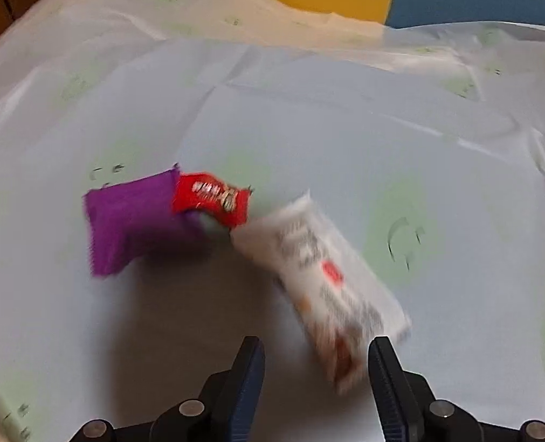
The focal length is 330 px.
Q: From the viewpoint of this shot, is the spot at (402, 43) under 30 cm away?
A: No.
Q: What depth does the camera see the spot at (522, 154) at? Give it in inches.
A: 7.2 in.
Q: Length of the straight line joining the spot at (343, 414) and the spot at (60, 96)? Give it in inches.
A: 12.2 in.
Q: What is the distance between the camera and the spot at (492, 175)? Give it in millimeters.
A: 177 mm.
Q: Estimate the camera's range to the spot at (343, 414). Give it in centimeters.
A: 12.3 cm.
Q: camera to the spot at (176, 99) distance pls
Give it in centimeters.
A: 21.6 cm.
